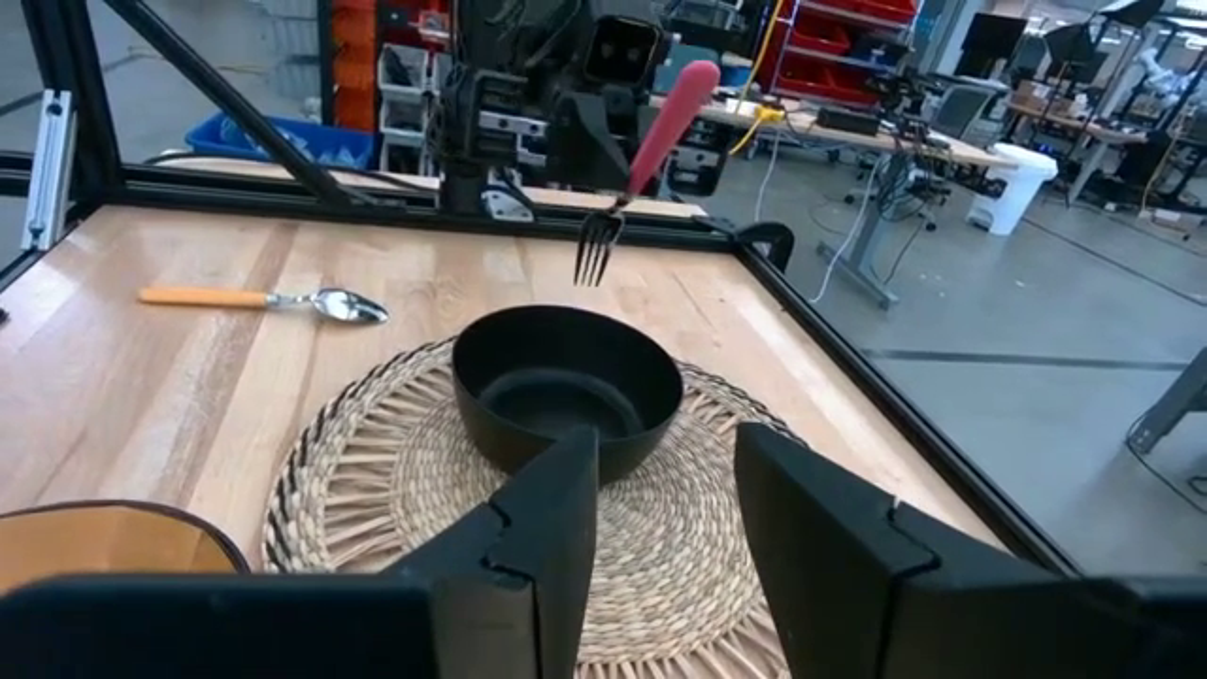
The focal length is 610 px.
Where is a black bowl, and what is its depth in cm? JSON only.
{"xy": [559, 370], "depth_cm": 49.7}
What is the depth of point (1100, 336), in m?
3.191
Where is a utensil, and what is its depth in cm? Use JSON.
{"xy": [342, 304], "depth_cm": 53.5}
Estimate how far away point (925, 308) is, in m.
3.095
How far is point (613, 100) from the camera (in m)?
0.407
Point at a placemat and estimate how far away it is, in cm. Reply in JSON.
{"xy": [383, 478], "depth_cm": 38.0}
